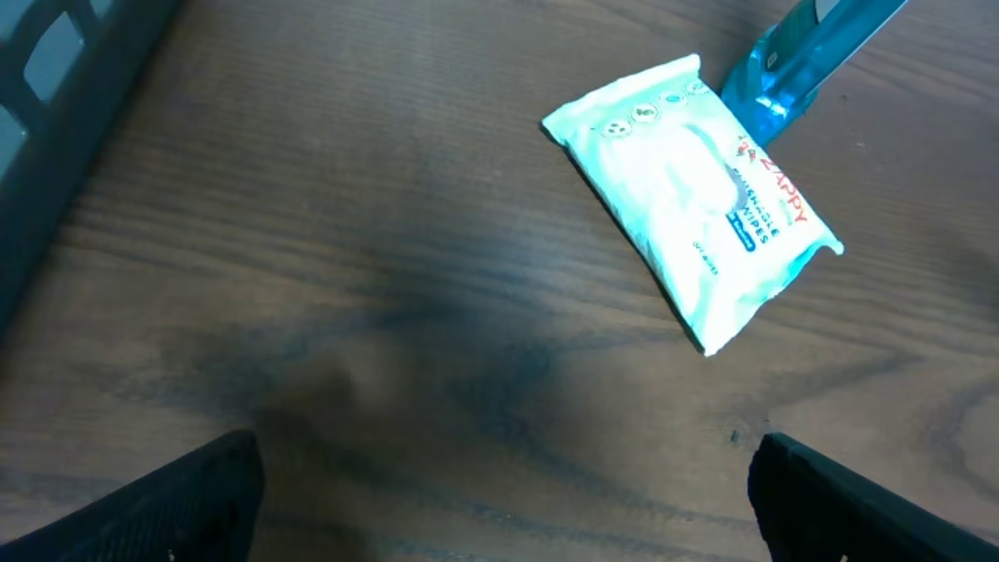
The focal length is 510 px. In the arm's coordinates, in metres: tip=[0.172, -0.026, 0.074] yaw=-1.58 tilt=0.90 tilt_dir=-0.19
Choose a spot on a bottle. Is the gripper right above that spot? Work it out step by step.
Bottle: pixel (828, 28)
Going straight down, the gripper lands at: (440, 484)
Offset right in the picture ≈ 0.142 m
Offset up in the picture ≈ 0.177 m
Picture right, in the arm's axes = (cos(yaw), sin(yaw)) = (cos(-1.58), sin(-1.58)) = (-0.009, -1.000)
Picture up, in the arm's axes = (-sin(yaw), cos(yaw)) = (1.000, -0.009)
Move = offset right × picture right + offset up × picture up = 0.142 × (-0.009, -1.000) + 0.177 × (1.000, -0.009) = (0.176, -0.144) m
New position = tip + move = (0.172, -0.026) + (0.176, -0.144) = (0.348, -0.170) m
Distance to move = √(0.176² + (-0.144)²) = 0.227 m
Lined up (within 0.02 m)? 0.227 ≥ 0.02, so no
